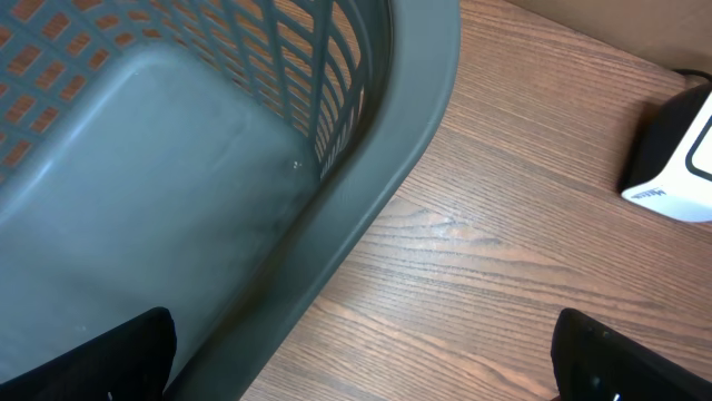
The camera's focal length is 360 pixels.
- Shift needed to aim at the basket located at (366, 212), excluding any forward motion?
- Right 0.1 in and up 1.3 in.
